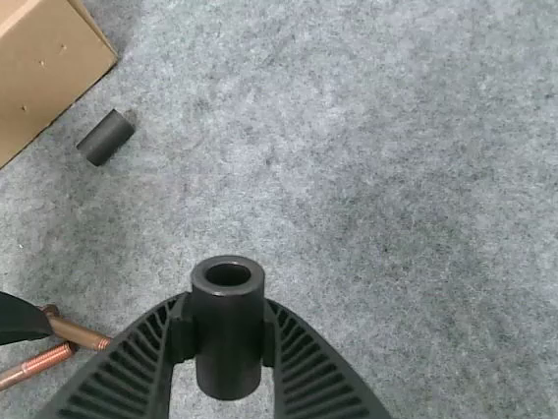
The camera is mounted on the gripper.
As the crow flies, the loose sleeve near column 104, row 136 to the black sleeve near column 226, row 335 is 20 cm.
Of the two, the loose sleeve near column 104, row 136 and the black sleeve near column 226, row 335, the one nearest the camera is the black sleeve.
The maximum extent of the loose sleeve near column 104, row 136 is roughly 4 cm.
